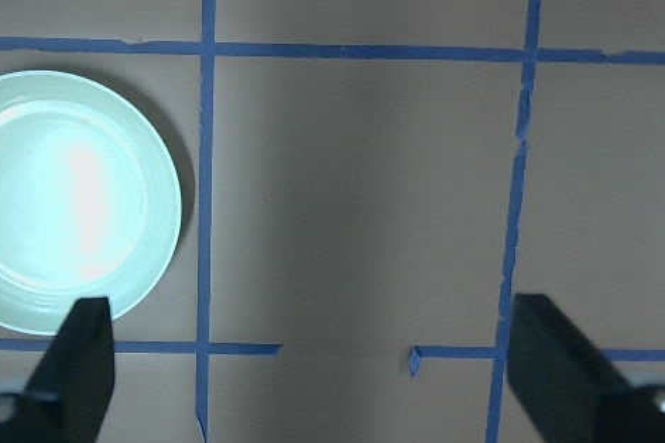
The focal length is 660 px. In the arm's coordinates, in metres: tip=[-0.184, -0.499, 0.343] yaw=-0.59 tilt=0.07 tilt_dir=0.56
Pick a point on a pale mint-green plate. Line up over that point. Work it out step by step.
Pale mint-green plate: at (45, 198)
Where the gripper would land: (274, 142)
Offset right in the picture: about -0.174 m
Offset up in the picture: about -0.040 m
Picture right, in the arm's axes = (cos(yaw), sin(yaw)) = (cos(-0.59), sin(-0.59)) = (0.831, -0.556)
Picture up, in the arm's axes = (-sin(yaw), cos(yaw)) = (0.556, 0.831)
Move = offset right * picture right + offset up * picture up = -0.174 * (0.831, -0.556) + (-0.040) * (0.556, 0.831) = (-0.167, 0.064) m
Target = tip + move = (-0.184, -0.499) + (-0.167, 0.064) = (-0.351, -0.435) m
Length of the move = sqrt((-0.167)^2 + 0.064^2) = 0.179 m
Lined up already (within 0.02 m)? 0.179 >= 0.02, so no
